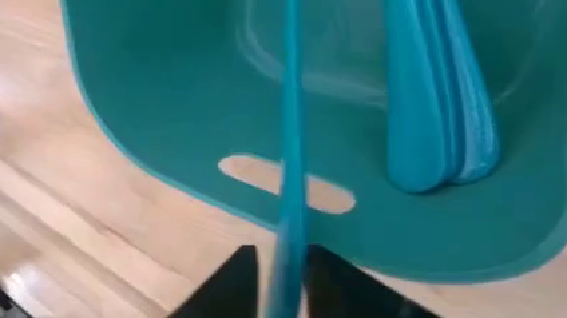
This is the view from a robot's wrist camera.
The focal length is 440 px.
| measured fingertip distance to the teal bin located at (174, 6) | 0.102 m. |
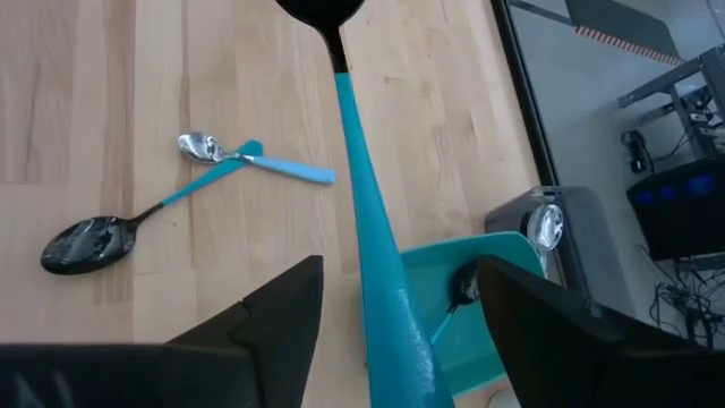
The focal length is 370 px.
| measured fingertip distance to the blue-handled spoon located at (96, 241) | 0.276 m. |
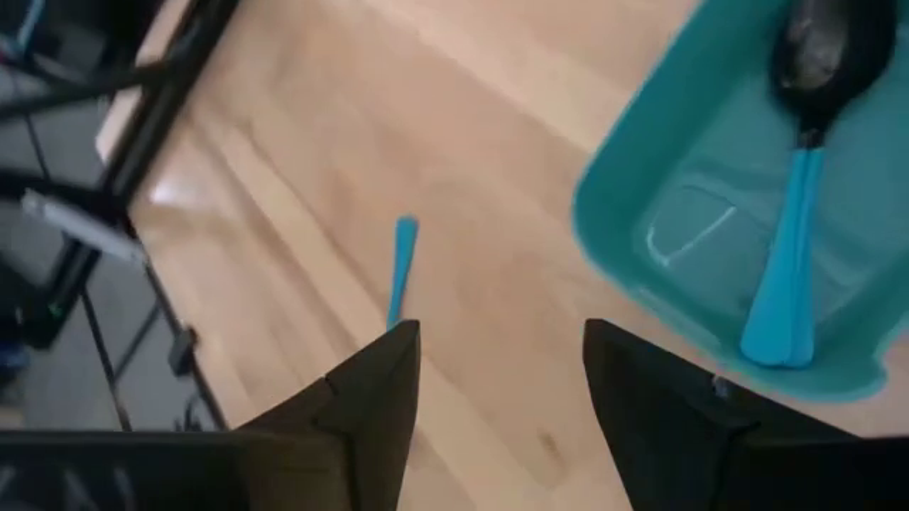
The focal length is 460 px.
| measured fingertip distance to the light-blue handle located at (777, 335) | 0.167 m. |
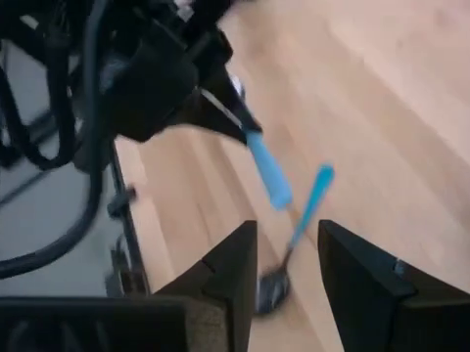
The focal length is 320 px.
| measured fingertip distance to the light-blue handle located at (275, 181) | 0.103 m. |
